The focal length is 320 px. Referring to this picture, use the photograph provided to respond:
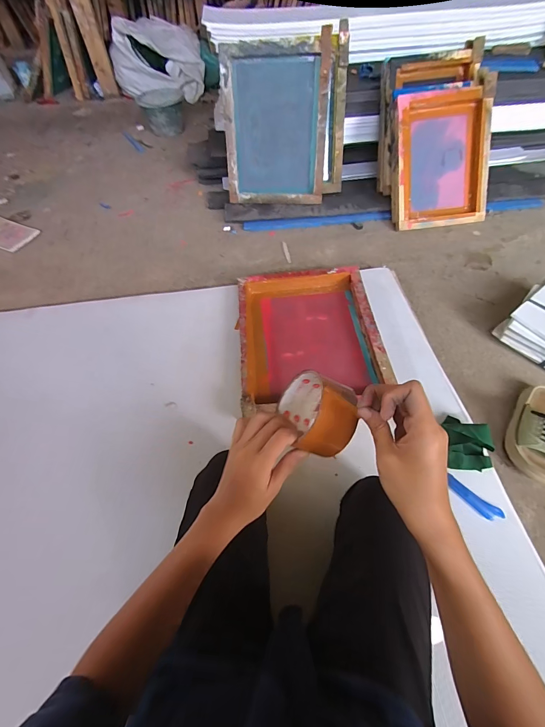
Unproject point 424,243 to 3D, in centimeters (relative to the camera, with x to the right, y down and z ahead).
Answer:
(53.5, -42.0, 113.2)

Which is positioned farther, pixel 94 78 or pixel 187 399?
pixel 94 78

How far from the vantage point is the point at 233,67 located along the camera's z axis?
1065 millimetres

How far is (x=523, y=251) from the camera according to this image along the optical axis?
1.091m

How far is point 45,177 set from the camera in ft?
5.003

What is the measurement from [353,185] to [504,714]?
1.537 m

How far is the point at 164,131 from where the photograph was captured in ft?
5.399

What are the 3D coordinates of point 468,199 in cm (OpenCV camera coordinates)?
(69.8, -58.6, 114.9)

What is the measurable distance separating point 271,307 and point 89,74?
2.269 meters

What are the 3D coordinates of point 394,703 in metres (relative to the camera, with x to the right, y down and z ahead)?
(0.141, 0.390, 0.370)

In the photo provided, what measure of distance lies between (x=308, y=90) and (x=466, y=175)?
0.620 metres

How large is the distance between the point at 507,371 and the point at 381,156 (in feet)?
2.986

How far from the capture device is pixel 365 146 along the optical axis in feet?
4.302

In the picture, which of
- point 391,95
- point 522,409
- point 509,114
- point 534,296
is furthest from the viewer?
point 509,114

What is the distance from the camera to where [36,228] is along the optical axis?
130.6 centimetres

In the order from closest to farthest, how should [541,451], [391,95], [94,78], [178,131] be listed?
[541,451] < [391,95] < [178,131] < [94,78]

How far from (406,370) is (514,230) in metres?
0.804

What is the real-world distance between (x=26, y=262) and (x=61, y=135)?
3.270 ft

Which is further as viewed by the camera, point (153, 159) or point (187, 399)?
point (153, 159)

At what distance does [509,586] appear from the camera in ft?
1.874

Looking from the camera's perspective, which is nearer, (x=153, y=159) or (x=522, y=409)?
(x=522, y=409)

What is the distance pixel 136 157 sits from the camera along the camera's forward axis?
1529mm

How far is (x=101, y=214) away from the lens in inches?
51.55
